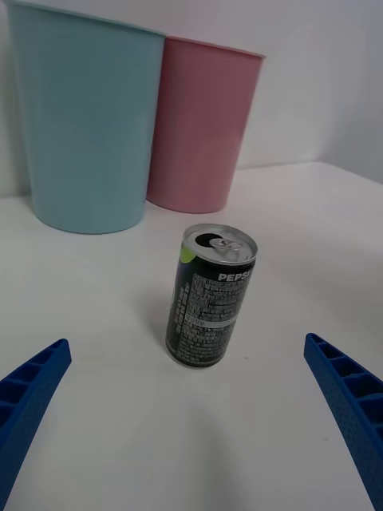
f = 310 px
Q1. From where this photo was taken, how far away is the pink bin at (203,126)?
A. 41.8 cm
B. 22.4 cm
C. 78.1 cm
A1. A

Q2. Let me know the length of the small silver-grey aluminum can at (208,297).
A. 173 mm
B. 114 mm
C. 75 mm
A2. B

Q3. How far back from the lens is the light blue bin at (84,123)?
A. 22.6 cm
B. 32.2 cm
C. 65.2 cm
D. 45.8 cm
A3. B

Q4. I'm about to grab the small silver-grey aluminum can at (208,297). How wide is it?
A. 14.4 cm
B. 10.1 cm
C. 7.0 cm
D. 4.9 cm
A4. D

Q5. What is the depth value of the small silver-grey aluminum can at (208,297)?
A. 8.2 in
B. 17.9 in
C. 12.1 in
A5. A

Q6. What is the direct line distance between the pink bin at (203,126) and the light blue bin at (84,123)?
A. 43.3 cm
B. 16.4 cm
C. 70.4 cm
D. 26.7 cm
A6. B

